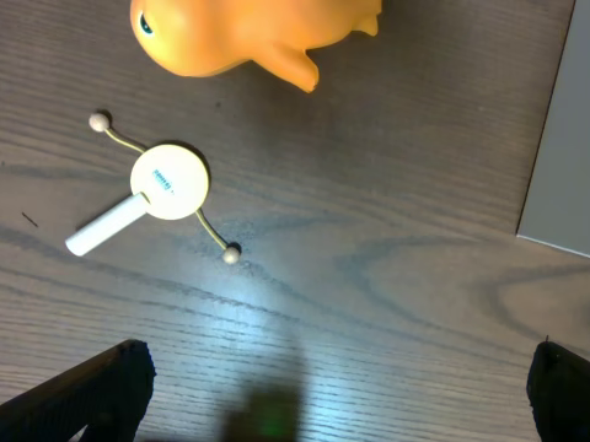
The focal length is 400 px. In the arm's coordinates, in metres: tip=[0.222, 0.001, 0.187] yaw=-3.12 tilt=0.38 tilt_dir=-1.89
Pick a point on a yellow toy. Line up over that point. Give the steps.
Yellow toy: at (202, 36)
Going straight down, the gripper lands at: (297, 240)
Gap right in the picture ≈ -0.052 m
Gap up in the picture ≈ 0.119 m
Picture right, in the arm's axes = (cos(yaw), sin(yaw)) = (cos(-3.12), sin(-3.12)) = (-1.000, -0.022)
Picture up, in the arm's axes = (-sin(yaw), cos(yaw)) = (0.022, -1.000)
Move = gap right × picture right + gap up × picture up = -0.052 × (-1.000, -0.022) + 0.119 × (0.022, -1.000) = (0.055, -0.118) m
Goal = tip + move = (0.222, 0.001) + (0.055, -0.118) = (0.277, -0.117) m
Length of the move = √(0.055² + (-0.118)²) = 0.130 m
Lined up already (within 0.02 m)? 0.130 ≥ 0.02, so no
